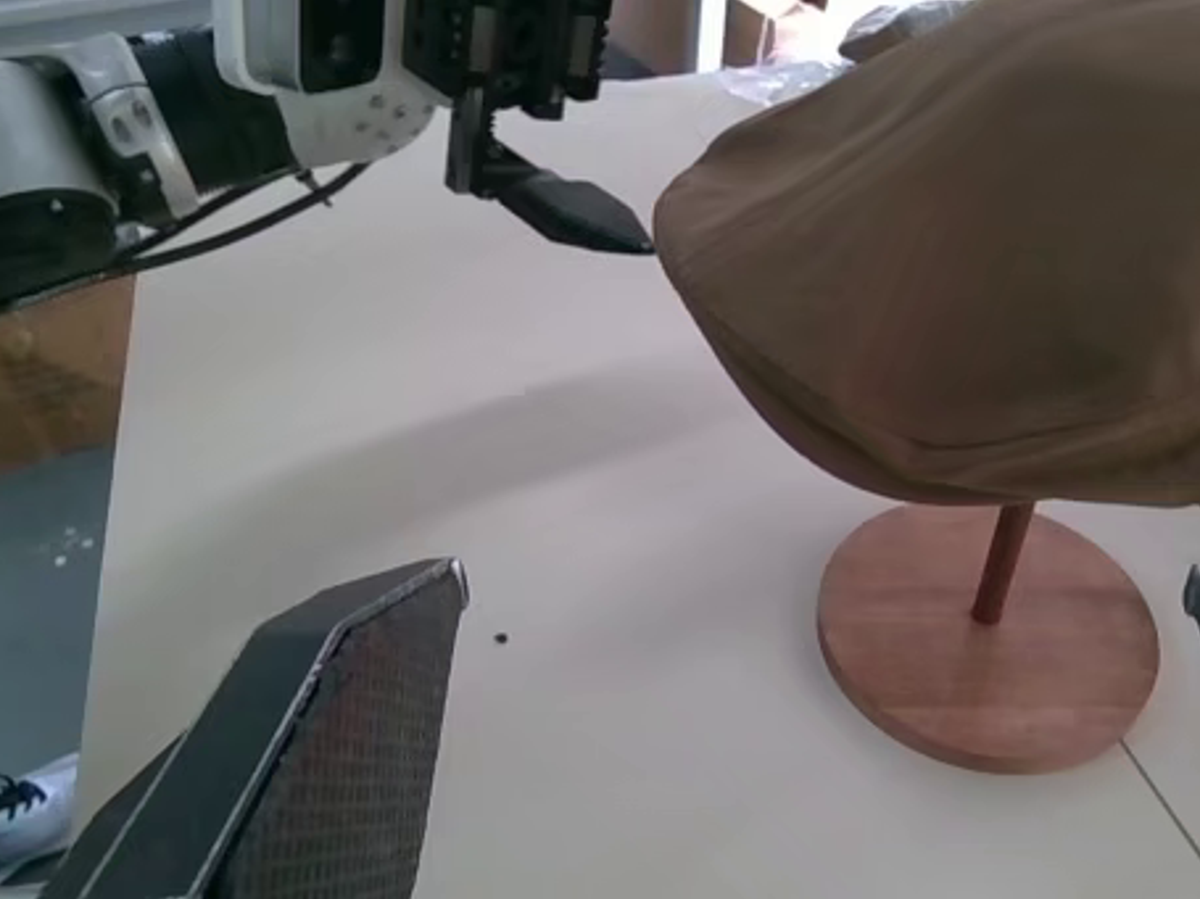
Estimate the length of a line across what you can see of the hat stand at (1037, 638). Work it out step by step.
Actual size: about 13.7 cm
Endpoints: (821, 638), (1156, 638)
Apparent size = 1156 - 821 = 335 px
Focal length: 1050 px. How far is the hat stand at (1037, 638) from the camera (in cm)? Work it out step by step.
Distance from the camera = focal length * actual size / apparent size = 1050 * 13.7 / 335 = 42.9 cm
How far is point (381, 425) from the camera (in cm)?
53.1
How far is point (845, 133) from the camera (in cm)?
30.1
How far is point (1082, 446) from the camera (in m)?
0.259
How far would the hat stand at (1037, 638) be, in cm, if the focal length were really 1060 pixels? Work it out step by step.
Distance from the camera = focal length * actual size / apparent size = 1060 * 13.7 / 335 = 43.3 cm
